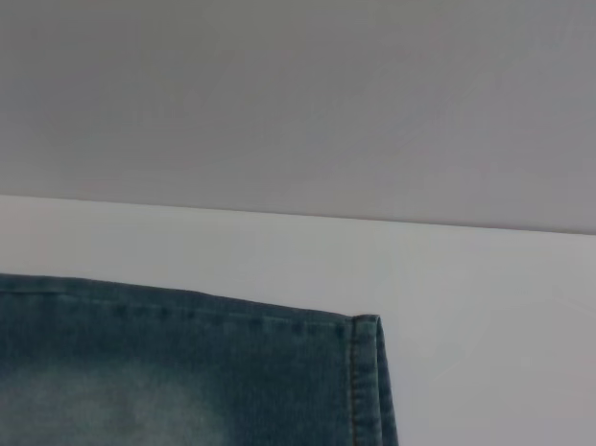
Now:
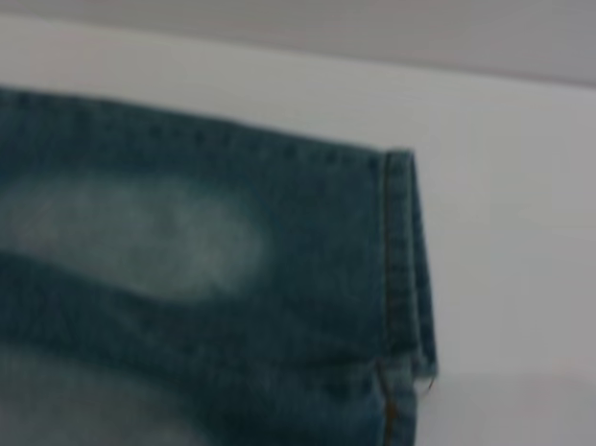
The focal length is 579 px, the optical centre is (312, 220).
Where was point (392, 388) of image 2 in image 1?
out of view
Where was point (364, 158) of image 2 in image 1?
[330, 327]
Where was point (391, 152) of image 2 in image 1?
[357, 318]
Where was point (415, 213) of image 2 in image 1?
[383, 387]
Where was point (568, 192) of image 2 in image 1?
[540, 352]
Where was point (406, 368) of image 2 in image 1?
out of view
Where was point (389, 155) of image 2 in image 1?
[355, 322]
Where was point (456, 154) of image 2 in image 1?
[424, 316]
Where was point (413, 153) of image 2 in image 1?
[379, 319]
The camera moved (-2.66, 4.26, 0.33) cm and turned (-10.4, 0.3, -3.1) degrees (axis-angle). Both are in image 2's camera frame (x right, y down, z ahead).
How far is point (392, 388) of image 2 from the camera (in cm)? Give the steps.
Same point in image 1: out of view, so can't triangulate
Estimated depth ≈ 27.0 cm
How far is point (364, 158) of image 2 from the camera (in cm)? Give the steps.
Same point in image 1: (330, 327)
Lens distortion: small
Without the rotation = (330, 327) rotated by (10.4, -0.3, 3.1) degrees = (324, 221)
Shift in y = 221 - 158 = 63 px
Pixels from centre = 221 - 220 = 1 px
Depth = (focal length × move down - pixels from centre × move ahead) / shift = (579 × 4.26 - 1 × 0.33) / 63 = (2466.54 - 0.33) / 63 = 2466.21 / 63 = 39.1 cm
